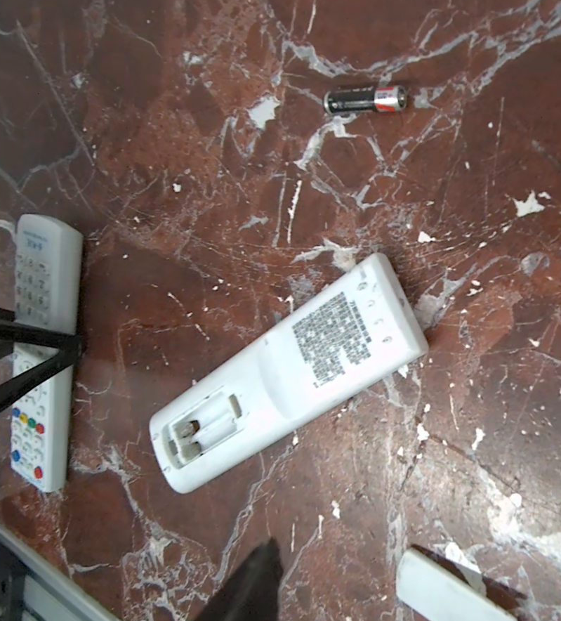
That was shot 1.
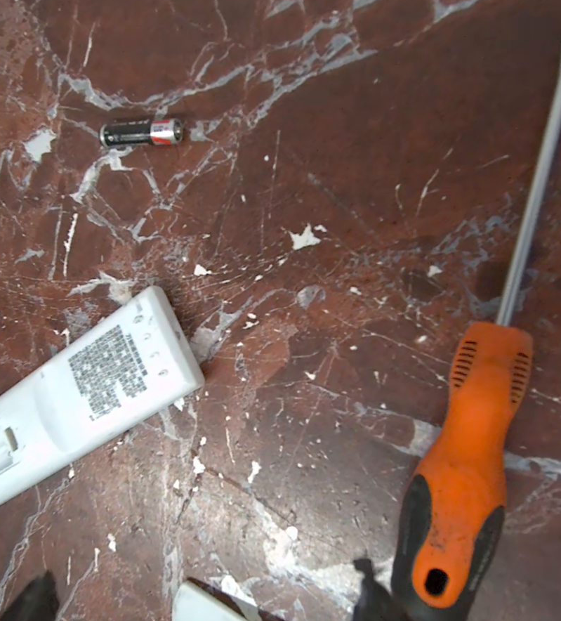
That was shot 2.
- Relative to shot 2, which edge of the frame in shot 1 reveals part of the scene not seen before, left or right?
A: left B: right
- A
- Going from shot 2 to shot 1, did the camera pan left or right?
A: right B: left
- B
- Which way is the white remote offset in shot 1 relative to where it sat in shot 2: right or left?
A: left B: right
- B
